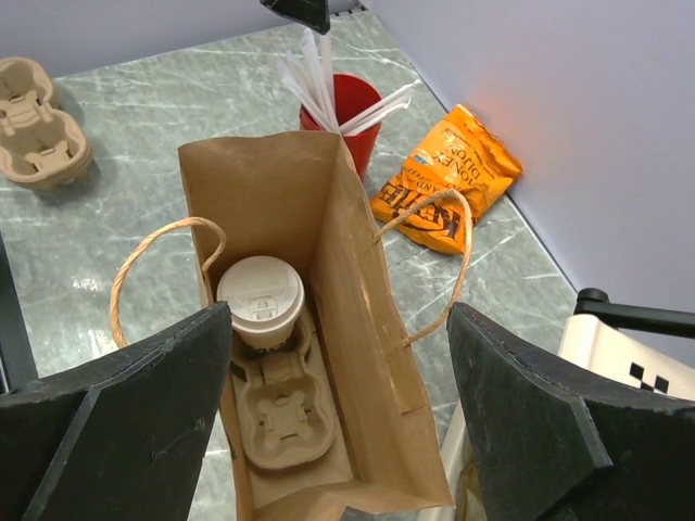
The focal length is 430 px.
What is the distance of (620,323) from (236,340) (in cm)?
40.4

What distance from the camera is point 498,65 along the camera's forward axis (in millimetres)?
638

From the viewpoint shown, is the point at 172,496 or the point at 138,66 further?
the point at 138,66

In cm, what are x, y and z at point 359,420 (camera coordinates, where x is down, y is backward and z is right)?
(16.2, -42.4, 0.4)

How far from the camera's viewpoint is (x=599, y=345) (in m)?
0.367

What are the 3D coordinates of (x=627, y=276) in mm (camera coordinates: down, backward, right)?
(25, -584, 374)

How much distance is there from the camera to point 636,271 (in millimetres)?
567

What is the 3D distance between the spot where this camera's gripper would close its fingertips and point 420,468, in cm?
16.9

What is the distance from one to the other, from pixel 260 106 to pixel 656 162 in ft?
1.870

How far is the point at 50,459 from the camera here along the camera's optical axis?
0.200ft

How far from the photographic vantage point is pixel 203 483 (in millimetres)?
481

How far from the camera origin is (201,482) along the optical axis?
1.576 ft

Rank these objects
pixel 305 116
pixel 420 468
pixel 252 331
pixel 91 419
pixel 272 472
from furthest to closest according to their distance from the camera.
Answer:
pixel 305 116 → pixel 272 472 → pixel 252 331 → pixel 420 468 → pixel 91 419

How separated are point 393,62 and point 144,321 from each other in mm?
619

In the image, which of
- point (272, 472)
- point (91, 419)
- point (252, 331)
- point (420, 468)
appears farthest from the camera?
point (272, 472)

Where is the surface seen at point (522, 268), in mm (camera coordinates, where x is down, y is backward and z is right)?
(16, -661, 259)

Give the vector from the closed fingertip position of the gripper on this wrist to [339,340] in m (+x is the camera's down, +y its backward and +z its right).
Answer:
(0.067, -0.296, -0.012)

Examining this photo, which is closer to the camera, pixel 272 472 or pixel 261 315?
pixel 261 315

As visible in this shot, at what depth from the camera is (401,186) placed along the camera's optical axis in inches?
25.34

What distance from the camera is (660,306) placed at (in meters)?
0.554

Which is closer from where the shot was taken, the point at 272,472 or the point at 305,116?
the point at 272,472

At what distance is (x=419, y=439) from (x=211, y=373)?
0.181m

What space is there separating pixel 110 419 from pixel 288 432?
469 millimetres

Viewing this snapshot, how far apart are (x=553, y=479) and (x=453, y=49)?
755 mm

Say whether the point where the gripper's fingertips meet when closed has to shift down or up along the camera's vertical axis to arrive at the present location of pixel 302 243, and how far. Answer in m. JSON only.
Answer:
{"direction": "up", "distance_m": 0.034}

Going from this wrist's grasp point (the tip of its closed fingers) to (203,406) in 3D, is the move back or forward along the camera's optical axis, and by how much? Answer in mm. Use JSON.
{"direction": "back", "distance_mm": 30}

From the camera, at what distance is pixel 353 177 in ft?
1.054
